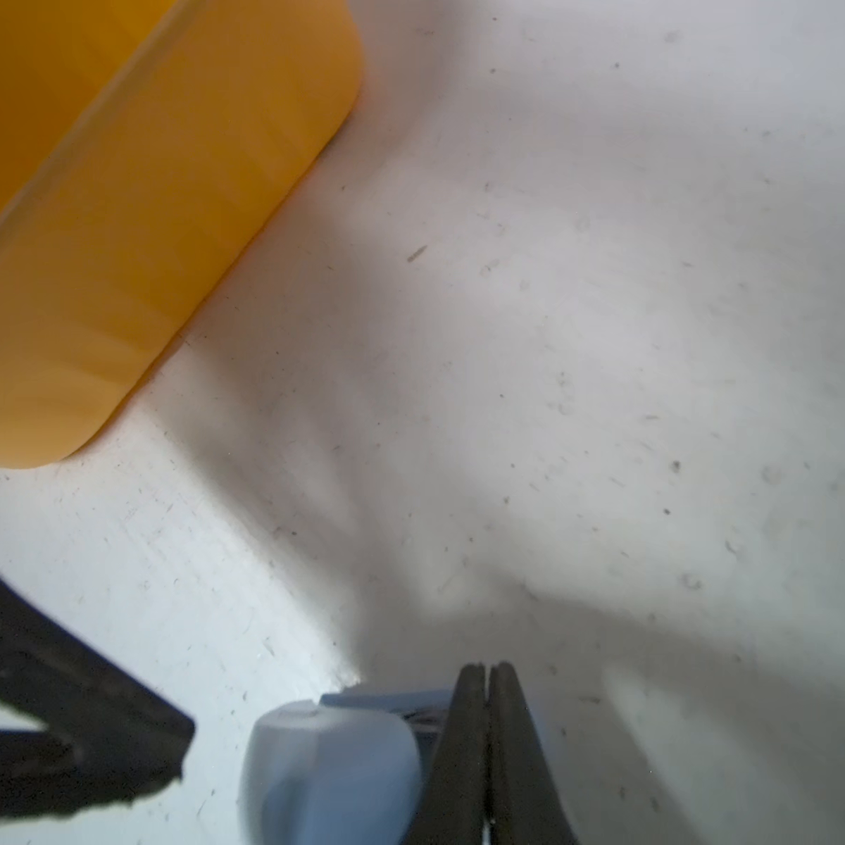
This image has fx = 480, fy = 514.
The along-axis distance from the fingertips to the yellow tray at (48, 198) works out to 8.2 cm.
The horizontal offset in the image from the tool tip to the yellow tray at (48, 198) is 12.0 cm to the left.
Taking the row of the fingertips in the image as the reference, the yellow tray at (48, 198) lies above it.
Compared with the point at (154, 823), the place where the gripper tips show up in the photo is higher.
